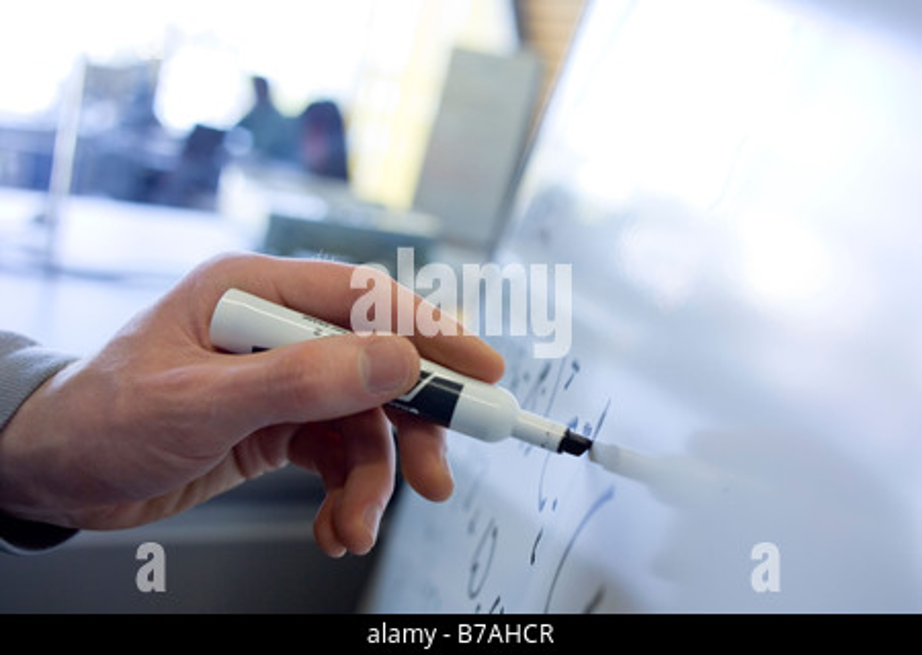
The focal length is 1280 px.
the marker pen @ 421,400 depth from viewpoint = 37 centimetres
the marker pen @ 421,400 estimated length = 12 centimetres
